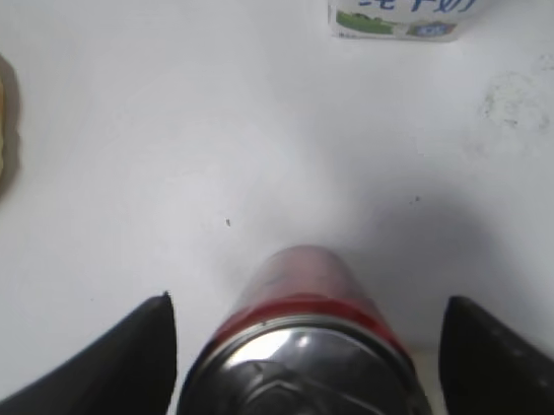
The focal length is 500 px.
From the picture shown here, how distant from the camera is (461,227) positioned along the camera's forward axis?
0.241m

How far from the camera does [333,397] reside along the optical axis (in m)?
0.098

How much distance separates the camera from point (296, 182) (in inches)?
9.68

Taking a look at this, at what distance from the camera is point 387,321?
24.2cm

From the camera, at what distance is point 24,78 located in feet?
0.829

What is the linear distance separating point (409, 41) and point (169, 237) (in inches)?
6.02

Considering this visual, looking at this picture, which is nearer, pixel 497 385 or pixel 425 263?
pixel 497 385

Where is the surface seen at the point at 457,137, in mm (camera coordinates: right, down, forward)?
(88, -34, 242)

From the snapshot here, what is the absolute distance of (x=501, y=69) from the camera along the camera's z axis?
242mm

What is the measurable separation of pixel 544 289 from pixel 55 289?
0.777ft

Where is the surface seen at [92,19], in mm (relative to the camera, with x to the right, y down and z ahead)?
(-91, -93, 252)

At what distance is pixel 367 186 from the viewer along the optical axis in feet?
0.800

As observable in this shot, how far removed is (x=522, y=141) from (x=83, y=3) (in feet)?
0.743

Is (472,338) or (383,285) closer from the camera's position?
(472,338)

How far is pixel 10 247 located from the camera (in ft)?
0.824

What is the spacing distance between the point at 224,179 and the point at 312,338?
156 millimetres

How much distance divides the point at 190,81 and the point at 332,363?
185mm

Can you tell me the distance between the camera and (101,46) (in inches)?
9.90

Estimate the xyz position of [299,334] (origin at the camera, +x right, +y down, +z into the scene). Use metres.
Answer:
(0.005, 0.025, 0.100)

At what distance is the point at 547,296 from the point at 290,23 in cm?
18.3

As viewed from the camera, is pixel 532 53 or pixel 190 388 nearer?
pixel 190 388
